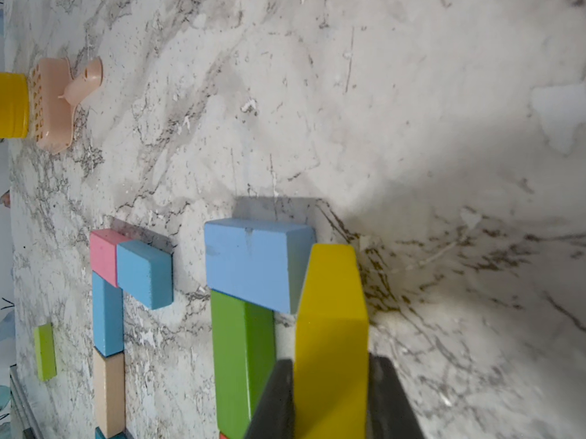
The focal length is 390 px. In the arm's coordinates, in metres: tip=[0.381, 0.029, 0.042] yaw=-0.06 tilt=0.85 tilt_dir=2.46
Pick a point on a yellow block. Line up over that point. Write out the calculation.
Yellow block: pixel (330, 346)
Where the gripper would land: (406, 333)
Gap right in the image ≈ 0.009 m, after correcting for the viewing angle (in raw pixels, the point is left of the landing spot)
Gap up in the image ≈ 0.015 m, after correcting for the viewing angle (in raw pixels, the point is below the landing spot)
Image right, in the arm's axes = (cos(yaw), sin(yaw)) = (cos(-0.06), sin(-0.06)) = (0.998, -0.060)
Image up, in the arm's axes = (-sin(yaw), cos(yaw)) = (0.060, 0.998)
Move = gap right * image right + gap up * image up = 0.009 * (0.998, -0.060) + 0.015 * (0.060, 0.998) = (0.010, 0.014) m
New position = tip + move = (0.381, 0.029) + (0.010, 0.014) = (0.391, 0.043) m
Length of the move = sqrt(0.010^2 + 0.014^2) = 0.017 m
Lined up to begin with (within 0.02 m)? 0.017 < 0.02, so yes
